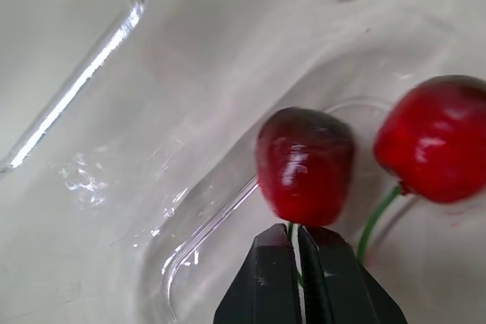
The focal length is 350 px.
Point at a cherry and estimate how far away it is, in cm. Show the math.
Position in the image: (305, 147)
Edge pixels: (293, 222), (312, 111)
Size in pixels = sqrt((312 - 293)^2 + (222 - 111)^2) = 113 px
True size ≈ 3.0 cm
Distance = focal length * true size / size in pixels = 350 * 3.0 / 113 = 9.3 cm
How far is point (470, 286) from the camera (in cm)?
9.9
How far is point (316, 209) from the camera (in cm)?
9.1
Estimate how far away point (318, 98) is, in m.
0.114
